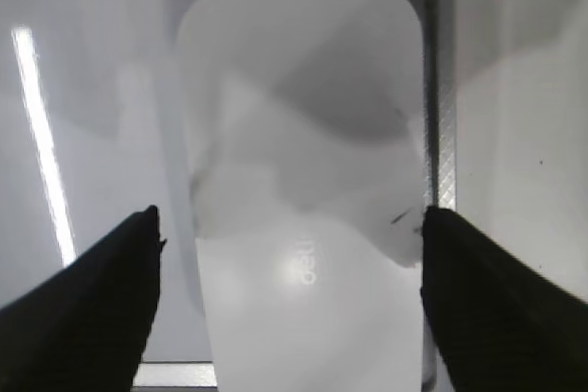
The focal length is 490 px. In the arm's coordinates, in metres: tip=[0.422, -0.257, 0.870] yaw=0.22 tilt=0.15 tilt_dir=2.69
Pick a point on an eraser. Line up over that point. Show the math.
Eraser: pixel (307, 186)
Spot straight below the gripper: (292, 215)
Error right in the image ≈ 0.004 m
Error up in the image ≈ 0.008 m
Image right, in the arm's axes = (cos(yaw), sin(yaw)) = (cos(0.22), sin(0.22)) = (0.976, 0.218)
Image up, in the arm's axes = (-sin(yaw), cos(yaw)) = (-0.218, 0.976)
Move = error right × image right + error up × image up = 0.004 × (0.976, 0.218) + 0.008 × (-0.218, 0.976) = (0.002, 0.009) m
Goal = tip + move = (0.422, -0.257) + (0.002, 0.009) = (0.424, -0.248) m
Distance to move = √(0.002² + 0.009²) = 0.009 m
Lined up already (within 0.02 m)? 0.009 < 0.02, so yes
